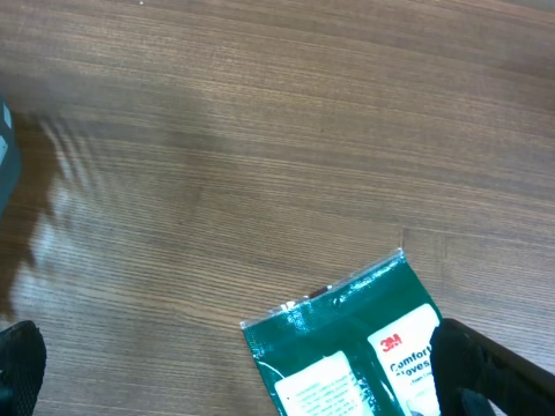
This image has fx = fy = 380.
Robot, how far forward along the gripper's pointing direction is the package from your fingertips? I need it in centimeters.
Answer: 12.3 centimeters
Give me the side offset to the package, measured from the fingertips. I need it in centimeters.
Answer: Right by 7.1 centimeters
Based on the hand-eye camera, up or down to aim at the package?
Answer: Down
